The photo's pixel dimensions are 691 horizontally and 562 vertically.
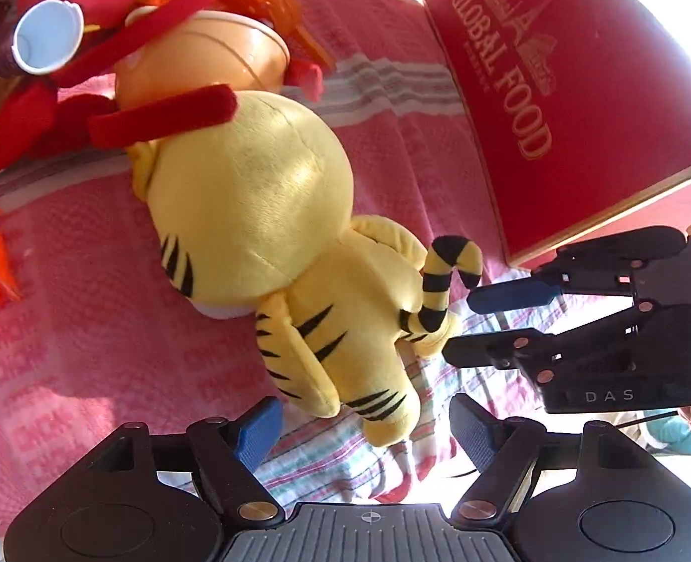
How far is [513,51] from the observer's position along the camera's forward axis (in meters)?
0.324

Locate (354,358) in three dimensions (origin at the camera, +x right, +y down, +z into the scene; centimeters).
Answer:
(0.4, 3.2, 15.1)

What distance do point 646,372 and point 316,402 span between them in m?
0.132

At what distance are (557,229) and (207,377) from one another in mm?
270

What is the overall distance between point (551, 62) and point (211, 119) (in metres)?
0.332

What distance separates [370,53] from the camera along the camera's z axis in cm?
35.0

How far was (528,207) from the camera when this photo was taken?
290 millimetres

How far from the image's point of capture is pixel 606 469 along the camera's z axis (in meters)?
0.058

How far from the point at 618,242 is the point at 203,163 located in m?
0.209

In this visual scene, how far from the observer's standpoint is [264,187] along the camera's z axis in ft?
0.437

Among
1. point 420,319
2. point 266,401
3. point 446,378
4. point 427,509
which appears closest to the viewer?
point 427,509

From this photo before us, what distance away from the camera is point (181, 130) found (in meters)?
0.131

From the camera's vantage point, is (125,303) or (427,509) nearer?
(427,509)

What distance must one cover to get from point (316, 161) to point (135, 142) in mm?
83

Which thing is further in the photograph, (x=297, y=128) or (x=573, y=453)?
(x=297, y=128)

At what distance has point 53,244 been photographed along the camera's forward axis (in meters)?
0.162

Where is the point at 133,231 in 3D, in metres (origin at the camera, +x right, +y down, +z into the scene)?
(-0.118, -0.030, 0.183)

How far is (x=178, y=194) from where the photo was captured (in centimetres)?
13.2

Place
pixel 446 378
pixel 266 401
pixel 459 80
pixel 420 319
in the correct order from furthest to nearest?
1. pixel 459 80
2. pixel 446 378
3. pixel 420 319
4. pixel 266 401

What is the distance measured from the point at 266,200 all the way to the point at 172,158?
4.5cm

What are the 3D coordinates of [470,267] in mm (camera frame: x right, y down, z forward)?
(53, -6, 153)

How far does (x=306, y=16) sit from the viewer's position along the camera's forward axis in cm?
33.6

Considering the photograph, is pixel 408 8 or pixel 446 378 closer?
pixel 446 378
